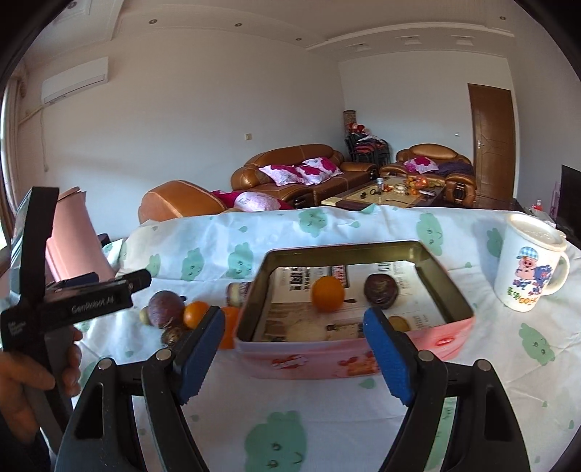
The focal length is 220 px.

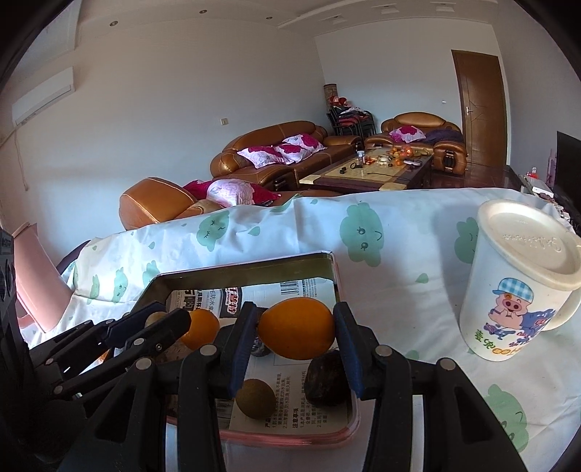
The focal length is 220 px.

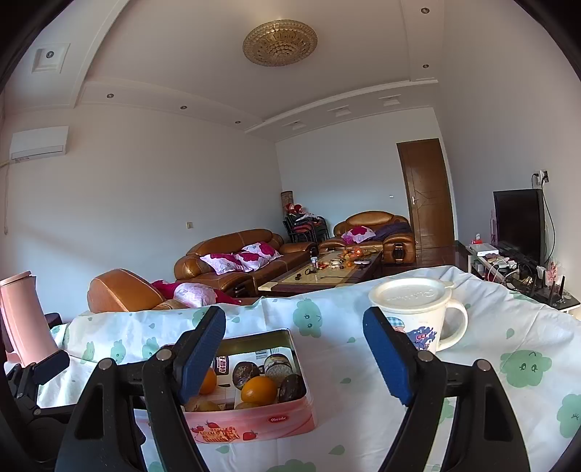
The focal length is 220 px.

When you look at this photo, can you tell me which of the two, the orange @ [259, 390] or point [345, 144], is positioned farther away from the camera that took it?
point [345, 144]
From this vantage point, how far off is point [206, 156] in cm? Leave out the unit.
311.5
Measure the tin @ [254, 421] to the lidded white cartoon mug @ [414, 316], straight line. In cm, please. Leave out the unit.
17.8
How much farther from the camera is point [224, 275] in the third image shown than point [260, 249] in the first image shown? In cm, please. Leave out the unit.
193.6
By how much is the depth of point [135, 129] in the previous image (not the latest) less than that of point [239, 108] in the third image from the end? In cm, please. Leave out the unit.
78.3
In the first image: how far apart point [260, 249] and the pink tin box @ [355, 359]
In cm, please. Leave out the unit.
22.3
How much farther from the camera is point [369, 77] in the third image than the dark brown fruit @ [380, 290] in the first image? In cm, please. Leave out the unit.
224.5
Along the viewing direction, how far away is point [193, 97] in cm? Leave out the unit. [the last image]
233.0
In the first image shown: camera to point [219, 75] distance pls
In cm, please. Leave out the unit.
206.0
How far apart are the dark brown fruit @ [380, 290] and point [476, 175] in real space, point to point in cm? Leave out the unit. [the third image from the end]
428.4
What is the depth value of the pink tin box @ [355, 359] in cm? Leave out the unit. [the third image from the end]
14.7
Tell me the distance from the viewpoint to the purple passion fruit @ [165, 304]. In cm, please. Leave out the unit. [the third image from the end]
21.4
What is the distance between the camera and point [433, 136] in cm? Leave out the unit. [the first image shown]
303.5
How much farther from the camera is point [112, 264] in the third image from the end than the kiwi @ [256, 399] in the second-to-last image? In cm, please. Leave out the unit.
26.9
